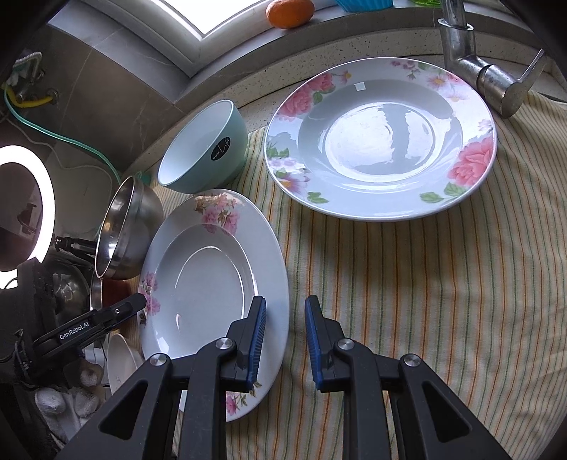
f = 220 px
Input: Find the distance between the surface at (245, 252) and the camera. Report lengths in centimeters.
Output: 14.8
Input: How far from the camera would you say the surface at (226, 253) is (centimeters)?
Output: 17.5
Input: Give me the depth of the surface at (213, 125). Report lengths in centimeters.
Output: 20.8
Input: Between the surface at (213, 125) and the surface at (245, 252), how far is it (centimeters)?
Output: 16.0
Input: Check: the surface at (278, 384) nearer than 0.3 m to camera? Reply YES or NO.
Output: YES.
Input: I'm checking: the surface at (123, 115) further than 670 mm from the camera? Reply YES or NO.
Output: NO.
